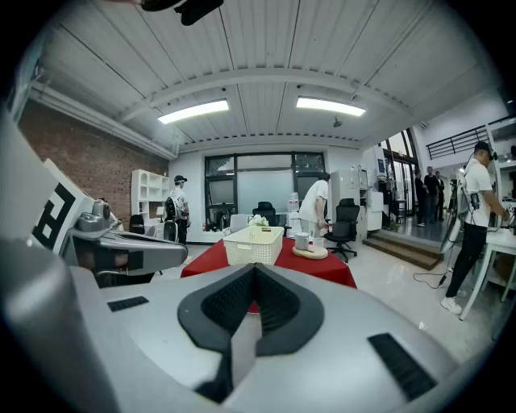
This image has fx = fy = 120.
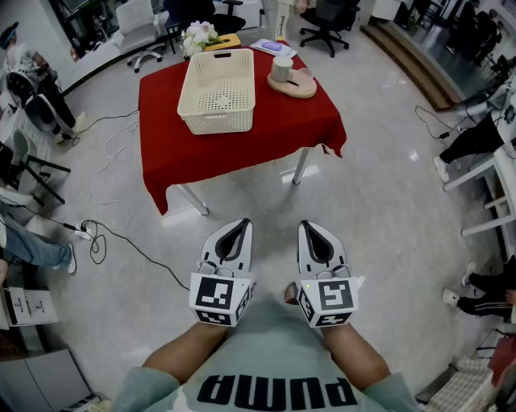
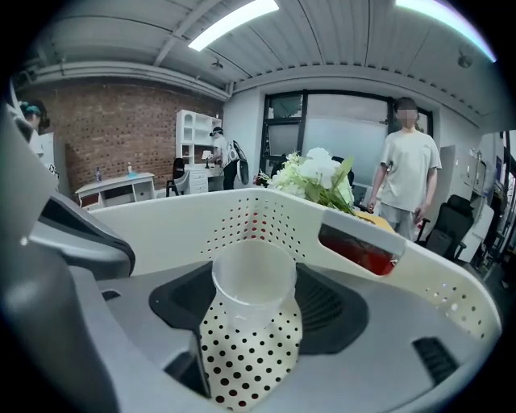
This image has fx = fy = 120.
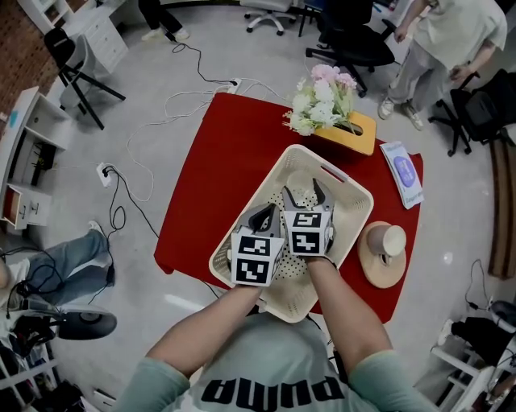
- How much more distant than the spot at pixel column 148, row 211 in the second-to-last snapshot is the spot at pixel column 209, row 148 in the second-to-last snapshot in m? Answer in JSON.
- {"result_m": 2.56}
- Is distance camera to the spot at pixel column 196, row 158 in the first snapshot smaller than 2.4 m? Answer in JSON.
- {"result": false}
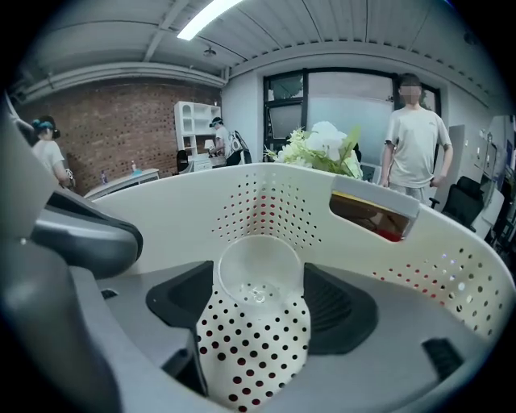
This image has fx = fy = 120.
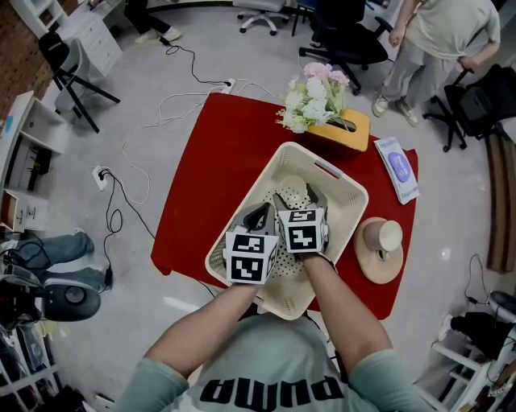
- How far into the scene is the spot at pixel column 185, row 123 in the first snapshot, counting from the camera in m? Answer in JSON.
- {"result_m": 2.10}
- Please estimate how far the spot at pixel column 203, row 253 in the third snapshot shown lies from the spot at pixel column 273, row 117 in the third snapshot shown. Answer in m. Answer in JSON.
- {"result_m": 3.09}
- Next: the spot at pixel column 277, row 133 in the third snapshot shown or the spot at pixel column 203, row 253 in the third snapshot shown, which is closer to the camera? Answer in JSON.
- {"result": "spot at pixel column 203, row 253 in the third snapshot shown"}
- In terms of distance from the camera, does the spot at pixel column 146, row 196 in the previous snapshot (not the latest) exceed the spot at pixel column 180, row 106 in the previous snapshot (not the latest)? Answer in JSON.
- {"result": false}
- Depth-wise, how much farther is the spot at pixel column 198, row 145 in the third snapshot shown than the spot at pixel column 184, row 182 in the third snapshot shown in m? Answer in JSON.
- {"result_m": 0.79}
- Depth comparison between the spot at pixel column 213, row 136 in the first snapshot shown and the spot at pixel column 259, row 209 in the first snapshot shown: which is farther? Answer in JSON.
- {"result": "spot at pixel column 213, row 136 in the first snapshot shown"}
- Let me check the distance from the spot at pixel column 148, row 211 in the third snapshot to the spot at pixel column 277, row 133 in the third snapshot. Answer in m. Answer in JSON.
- {"result_m": 2.94}
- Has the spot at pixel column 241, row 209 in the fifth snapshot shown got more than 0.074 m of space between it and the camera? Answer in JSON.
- {"result": true}
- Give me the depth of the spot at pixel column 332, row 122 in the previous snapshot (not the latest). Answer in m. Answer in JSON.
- {"result_m": 1.77}
